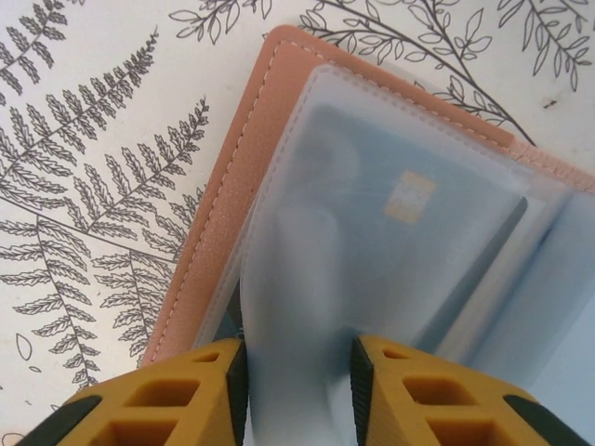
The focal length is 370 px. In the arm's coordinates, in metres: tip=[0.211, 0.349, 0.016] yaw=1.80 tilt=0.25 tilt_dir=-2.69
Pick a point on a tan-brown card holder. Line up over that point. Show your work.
Tan-brown card holder: at (233, 187)
Where the gripper would land: (300, 355)
Gap right in the picture ≈ -0.017 m
Gap up in the picture ≈ 0.043 m
Picture right, in the arm's axes = (cos(yaw), sin(yaw)) = (cos(1.80), sin(1.80)) = (-0.227, 0.974)
Picture up, in the arm's axes = (-sin(yaw), cos(yaw)) = (-0.974, -0.227)
Move = gap right × picture right + gap up × picture up = -0.017 × (-0.227, 0.974) + 0.043 × (-0.974, -0.227) = (-0.038, -0.026) m
Goal = tip + move = (0.211, 0.349) + (-0.038, -0.026) = (0.173, 0.323) m
Length of the move = √((-0.038)² + (-0.026)²) = 0.046 m
Lined up to begin with (within 0.02 m)? 0.046 ≥ 0.02, so no
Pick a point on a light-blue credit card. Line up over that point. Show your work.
Light-blue credit card: at (418, 232)
Where the gripper would land: (300, 355)
Gap right in the picture ≈ 0.028 m
Gap up in the picture ≈ 0.031 m
Picture right, in the arm's axes = (cos(yaw), sin(yaw)) = (cos(1.80), sin(1.80)) = (-0.227, 0.974)
Picture up, in the arm's axes = (-sin(yaw), cos(yaw)) = (-0.974, -0.227)
Move = gap right × picture right + gap up × picture up = 0.028 × (-0.227, 0.974) + 0.031 × (-0.974, -0.227) = (-0.037, 0.020) m
Goal = tip + move = (0.211, 0.349) + (-0.037, 0.020) = (0.174, 0.369) m
Length of the move = √((-0.037)² + 0.020²) = 0.042 m
Lined up to begin with (within 0.02 m)? 0.042 ≥ 0.02, so no
